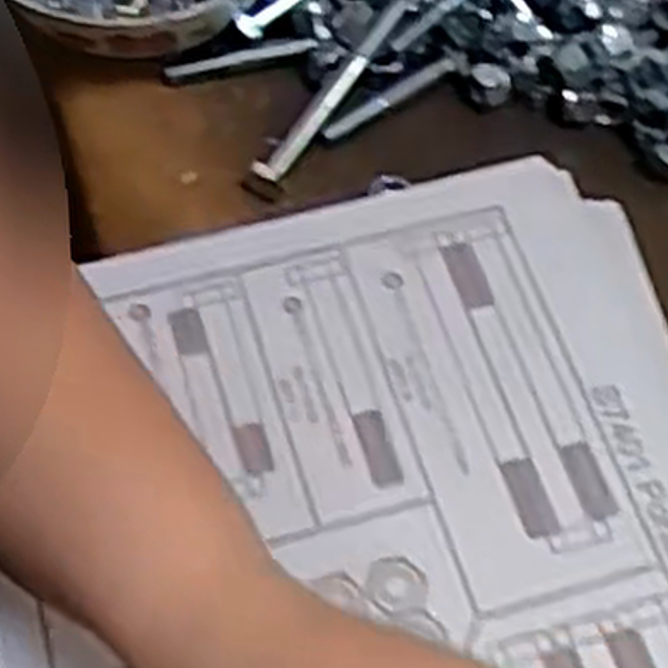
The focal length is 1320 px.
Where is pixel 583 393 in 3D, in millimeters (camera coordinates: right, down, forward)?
(83, 20, 443)

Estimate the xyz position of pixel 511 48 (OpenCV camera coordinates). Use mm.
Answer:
(73, -117, 537)

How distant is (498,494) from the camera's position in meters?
0.428

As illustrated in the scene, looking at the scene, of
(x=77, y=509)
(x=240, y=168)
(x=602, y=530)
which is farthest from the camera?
(x=240, y=168)

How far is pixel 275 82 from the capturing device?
546 millimetres

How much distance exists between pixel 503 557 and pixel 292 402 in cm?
8.5

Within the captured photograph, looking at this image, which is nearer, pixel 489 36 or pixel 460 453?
pixel 460 453

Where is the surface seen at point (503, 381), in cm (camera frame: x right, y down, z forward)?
(5.7, 1.6, 44.8)

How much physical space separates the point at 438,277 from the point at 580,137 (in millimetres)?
117

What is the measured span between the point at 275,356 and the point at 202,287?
1.42 inches

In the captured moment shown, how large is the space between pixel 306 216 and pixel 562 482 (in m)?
0.130

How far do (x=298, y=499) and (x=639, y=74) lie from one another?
0.739 ft

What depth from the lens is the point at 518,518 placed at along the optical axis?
422mm

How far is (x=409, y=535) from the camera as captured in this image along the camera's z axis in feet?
1.368

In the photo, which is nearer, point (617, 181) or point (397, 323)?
point (397, 323)

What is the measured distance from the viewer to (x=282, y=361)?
44.5 cm

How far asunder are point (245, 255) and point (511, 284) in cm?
9.5

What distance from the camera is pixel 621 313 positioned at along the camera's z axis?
1.551ft

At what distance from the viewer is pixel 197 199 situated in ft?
1.708

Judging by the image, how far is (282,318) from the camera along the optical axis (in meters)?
0.454

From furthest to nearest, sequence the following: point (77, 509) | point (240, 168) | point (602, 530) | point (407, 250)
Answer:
1. point (240, 168)
2. point (407, 250)
3. point (602, 530)
4. point (77, 509)

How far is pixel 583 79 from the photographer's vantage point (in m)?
0.529

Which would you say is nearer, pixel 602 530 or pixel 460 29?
pixel 602 530
